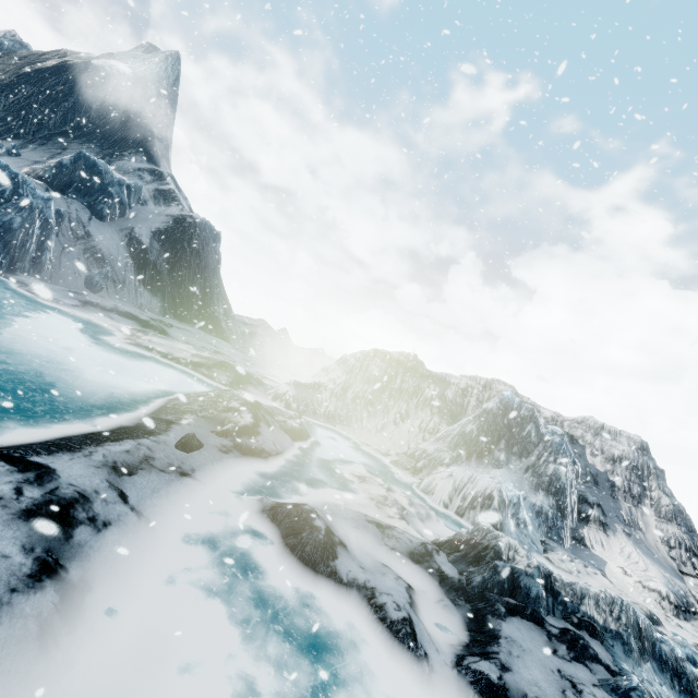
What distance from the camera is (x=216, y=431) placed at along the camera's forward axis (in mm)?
8445

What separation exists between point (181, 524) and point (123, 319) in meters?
18.4

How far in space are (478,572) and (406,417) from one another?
1238cm

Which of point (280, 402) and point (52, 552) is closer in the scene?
point (52, 552)

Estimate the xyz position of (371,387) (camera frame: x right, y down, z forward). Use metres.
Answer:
(1.25, 2.17, 19.53)

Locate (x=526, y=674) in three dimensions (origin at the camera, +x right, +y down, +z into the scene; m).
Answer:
(2.33, 4.28, 4.59)

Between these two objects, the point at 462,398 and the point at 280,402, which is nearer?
the point at 280,402

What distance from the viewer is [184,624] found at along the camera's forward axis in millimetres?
3672

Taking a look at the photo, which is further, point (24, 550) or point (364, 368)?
point (364, 368)

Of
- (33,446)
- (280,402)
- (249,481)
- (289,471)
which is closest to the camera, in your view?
(33,446)

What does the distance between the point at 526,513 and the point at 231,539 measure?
37.6 ft

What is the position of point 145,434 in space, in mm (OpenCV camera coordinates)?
(-4020, 1692, 6898)

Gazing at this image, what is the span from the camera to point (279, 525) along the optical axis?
233 inches

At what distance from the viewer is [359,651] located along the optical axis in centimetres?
441

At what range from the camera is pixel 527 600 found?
19.4 ft

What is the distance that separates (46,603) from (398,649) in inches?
153

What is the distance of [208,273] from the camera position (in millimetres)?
35812

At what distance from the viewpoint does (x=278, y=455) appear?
9406 millimetres

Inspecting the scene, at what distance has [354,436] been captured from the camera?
16.5 m

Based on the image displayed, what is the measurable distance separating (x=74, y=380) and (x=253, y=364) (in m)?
16.8

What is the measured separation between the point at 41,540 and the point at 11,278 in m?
21.1

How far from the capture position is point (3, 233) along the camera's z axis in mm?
19719

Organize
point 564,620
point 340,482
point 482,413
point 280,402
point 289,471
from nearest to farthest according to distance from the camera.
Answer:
point 564,620
point 289,471
point 340,482
point 280,402
point 482,413
